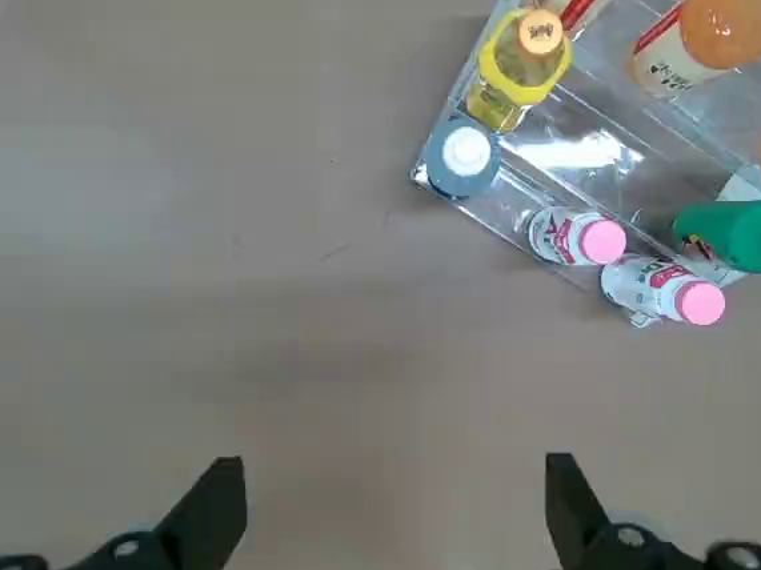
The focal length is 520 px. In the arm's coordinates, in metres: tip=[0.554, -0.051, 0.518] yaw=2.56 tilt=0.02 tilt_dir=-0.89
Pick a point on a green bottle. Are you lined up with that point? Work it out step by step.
Green bottle: at (756, 236)
Going straight down, the gripper lands at: (430, 276)
Gap right in the image ≈ 0.277 m
Gap up in the image ≈ 0.055 m
Image right, in the arm's axes = (cos(yaw), sin(yaw)) = (cos(2.56), sin(2.56)) = (-0.836, 0.549)
Image up, in the arm's axes = (-sin(yaw), cos(yaw)) = (-0.549, -0.836)
Move = gap right × image right + gap up × image up = 0.277 × (-0.836, 0.549) + 0.055 × (-0.549, -0.836) = (-0.262, 0.106) m
Target = tip + move = (0.554, -0.051) + (-0.262, 0.106) = (0.292, 0.055) m
Length of the move = √((-0.262)² + 0.106²) = 0.283 m
Lined up (within 0.02 m)? 0.283 ≥ 0.02, so no
